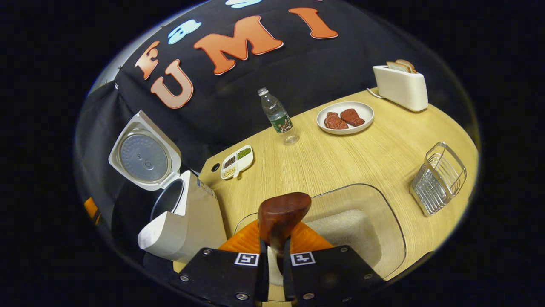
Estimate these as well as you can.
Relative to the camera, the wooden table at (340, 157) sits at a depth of 32.1 cm.
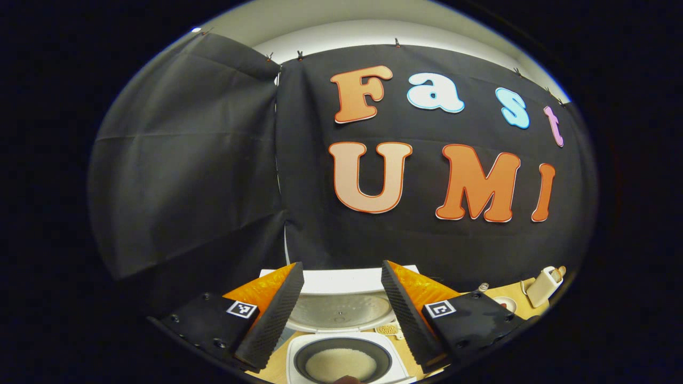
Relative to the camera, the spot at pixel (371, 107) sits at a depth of 59.0 cm.
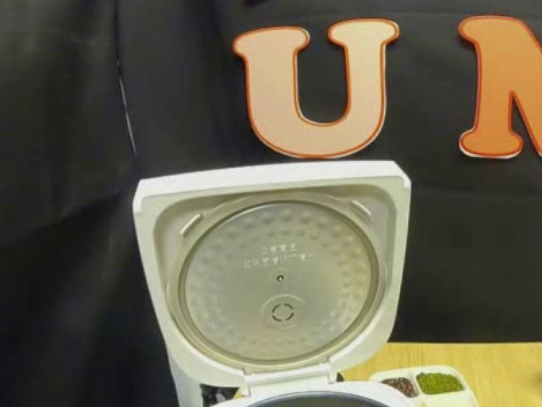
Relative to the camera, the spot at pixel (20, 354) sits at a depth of 60.9 cm.
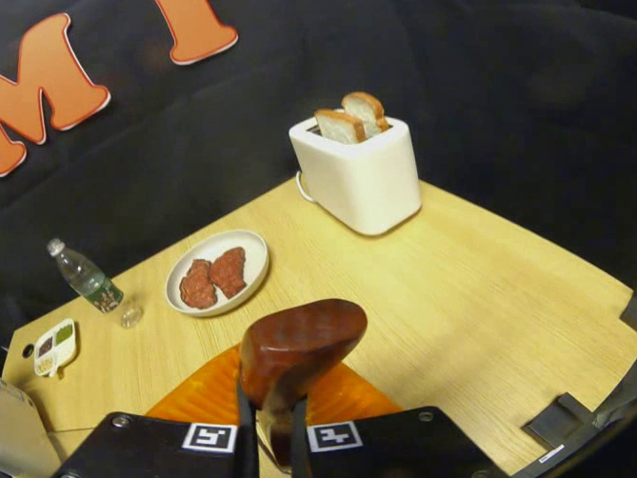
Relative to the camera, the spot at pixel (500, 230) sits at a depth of 38.6 cm.
